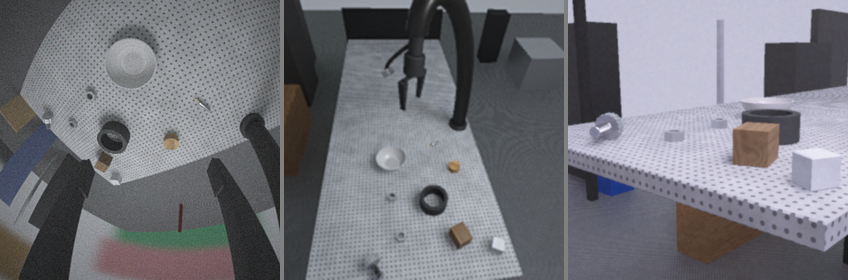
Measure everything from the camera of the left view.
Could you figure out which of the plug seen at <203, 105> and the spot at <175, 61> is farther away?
The plug seen at <203, 105>.
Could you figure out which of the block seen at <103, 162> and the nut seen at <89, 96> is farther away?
The block.
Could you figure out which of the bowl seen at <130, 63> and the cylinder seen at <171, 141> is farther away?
The cylinder.
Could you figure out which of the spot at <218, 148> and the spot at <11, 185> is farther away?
The spot at <11, 185>.
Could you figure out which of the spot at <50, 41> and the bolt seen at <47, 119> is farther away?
The bolt seen at <47, 119>.
